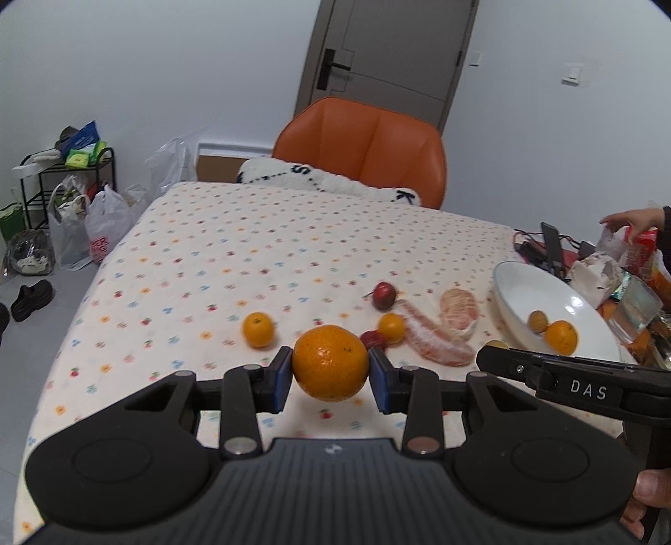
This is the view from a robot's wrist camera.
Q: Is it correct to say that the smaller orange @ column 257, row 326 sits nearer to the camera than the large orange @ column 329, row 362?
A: no
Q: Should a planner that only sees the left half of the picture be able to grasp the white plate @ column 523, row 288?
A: no
